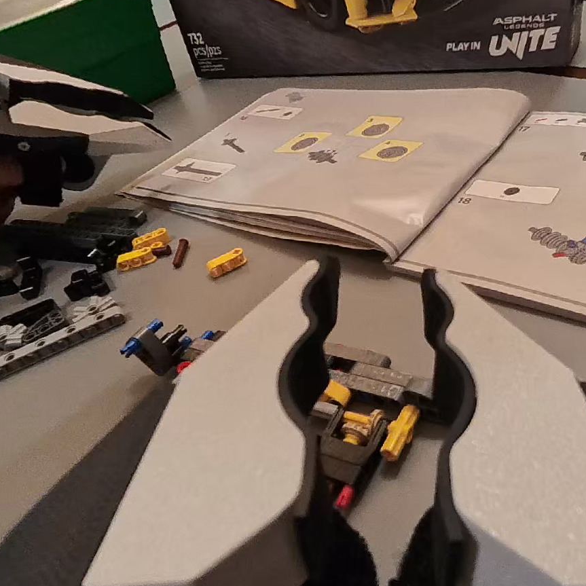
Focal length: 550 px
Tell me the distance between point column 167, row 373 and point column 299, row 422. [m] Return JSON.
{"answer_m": 0.21}
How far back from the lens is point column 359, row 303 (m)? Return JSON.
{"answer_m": 0.29}
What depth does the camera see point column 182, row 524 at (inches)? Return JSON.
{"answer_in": 3}
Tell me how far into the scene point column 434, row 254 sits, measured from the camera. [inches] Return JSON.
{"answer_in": 11}
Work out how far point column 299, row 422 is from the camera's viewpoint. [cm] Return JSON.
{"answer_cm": 9}
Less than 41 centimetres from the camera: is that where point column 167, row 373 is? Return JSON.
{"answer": true}
